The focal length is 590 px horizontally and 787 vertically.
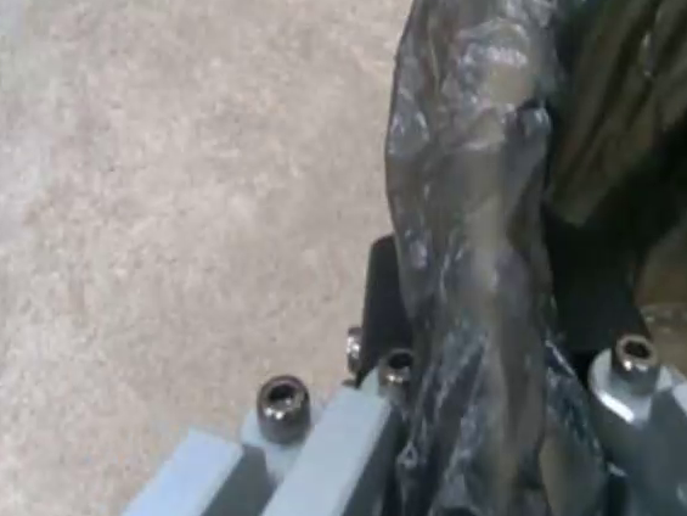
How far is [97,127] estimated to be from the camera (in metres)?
0.36

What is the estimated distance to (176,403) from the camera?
0.998 feet

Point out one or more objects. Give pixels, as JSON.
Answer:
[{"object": "crinkled dark bag", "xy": [483, 270]}]

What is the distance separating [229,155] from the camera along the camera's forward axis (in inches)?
14.25

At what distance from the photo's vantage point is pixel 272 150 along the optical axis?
1.195 ft

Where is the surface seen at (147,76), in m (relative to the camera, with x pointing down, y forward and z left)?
(-0.085, 0.380, 0.120)

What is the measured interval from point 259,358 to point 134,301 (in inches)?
2.74

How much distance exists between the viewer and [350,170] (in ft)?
1.19

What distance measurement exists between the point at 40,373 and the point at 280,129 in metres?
0.16

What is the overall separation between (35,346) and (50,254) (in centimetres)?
3.9

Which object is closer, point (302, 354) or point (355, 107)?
point (302, 354)

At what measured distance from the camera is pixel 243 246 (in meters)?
0.34

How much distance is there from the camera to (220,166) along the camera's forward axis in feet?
1.18

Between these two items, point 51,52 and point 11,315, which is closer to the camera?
point 11,315

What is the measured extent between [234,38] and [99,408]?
19.2 centimetres

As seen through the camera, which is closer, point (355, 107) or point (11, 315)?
point (11, 315)

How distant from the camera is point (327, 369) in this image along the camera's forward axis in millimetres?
316

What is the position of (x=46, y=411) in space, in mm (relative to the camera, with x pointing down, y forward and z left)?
(55, 302, 141)
